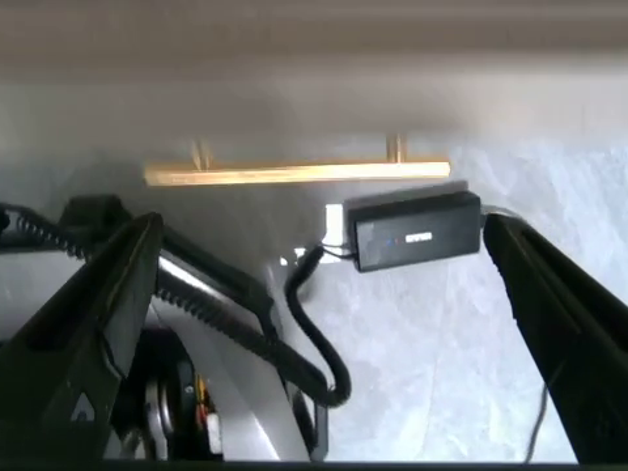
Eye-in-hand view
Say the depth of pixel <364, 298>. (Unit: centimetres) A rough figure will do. ~76 centimetres
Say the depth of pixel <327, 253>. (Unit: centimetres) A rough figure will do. ~73 centimetres
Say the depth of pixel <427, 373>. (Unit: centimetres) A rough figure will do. ~85 centimetres
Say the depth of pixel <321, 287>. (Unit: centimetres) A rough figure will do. ~75 centimetres
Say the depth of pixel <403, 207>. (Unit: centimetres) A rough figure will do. ~71 centimetres
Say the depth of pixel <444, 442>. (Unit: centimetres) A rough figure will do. ~95 centimetres
